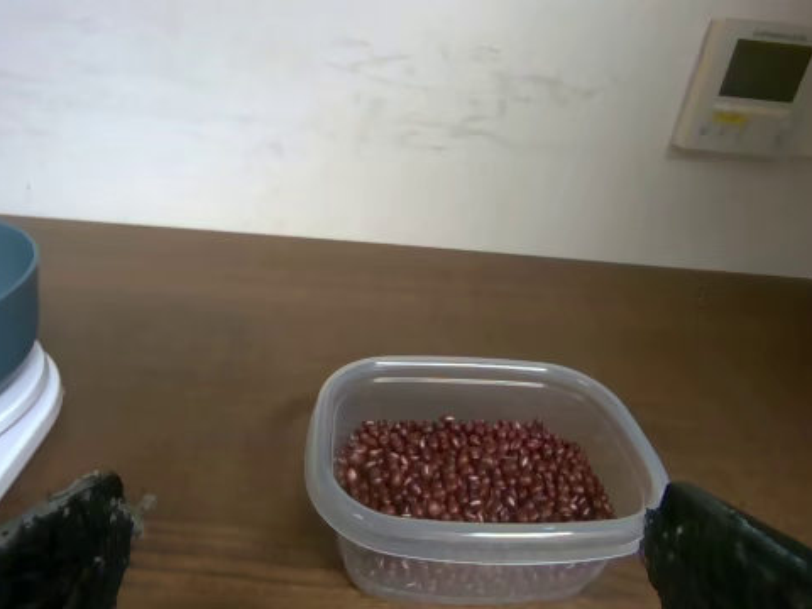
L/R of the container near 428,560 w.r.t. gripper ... right
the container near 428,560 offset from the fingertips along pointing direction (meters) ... 0.093
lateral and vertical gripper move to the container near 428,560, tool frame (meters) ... 0.013 to the right / 0.123 down
